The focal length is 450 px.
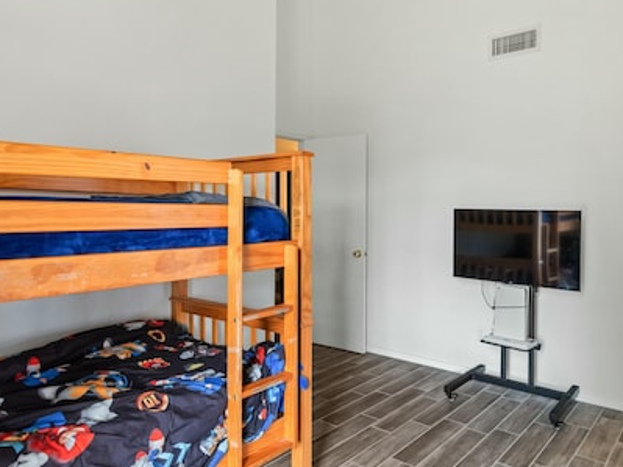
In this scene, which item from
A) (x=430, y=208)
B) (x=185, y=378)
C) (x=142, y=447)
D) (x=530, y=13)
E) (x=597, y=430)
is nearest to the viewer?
(x=142, y=447)

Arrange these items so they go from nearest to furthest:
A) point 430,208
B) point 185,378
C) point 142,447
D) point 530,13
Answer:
point 142,447
point 185,378
point 530,13
point 430,208

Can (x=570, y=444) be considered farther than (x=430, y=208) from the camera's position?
No

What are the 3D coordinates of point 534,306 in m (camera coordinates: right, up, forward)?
(1.58, -0.52, 3.02)

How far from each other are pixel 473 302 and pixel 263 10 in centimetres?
288

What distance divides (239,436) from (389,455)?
39.1 inches

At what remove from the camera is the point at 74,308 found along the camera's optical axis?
2819 mm

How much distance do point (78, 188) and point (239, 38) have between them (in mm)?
1721

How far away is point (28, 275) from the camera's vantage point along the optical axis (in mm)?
1435

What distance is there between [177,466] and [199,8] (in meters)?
2.92

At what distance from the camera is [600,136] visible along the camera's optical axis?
2.83 metres

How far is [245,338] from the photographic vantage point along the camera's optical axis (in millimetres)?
3602

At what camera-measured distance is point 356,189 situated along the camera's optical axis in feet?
14.2

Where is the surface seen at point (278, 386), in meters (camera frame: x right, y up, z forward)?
(-0.14, -0.70, 2.11)

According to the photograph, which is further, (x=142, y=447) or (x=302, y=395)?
(x=302, y=395)

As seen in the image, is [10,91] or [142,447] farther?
[10,91]

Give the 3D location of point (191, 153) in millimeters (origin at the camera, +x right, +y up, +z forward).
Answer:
(-823, 560, 3330)

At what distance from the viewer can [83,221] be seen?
4.98 feet

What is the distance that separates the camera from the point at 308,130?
479cm

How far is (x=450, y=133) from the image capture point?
3672 millimetres

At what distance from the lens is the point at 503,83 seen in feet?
10.9

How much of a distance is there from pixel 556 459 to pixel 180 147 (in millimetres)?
3026

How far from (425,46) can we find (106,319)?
3.20 meters
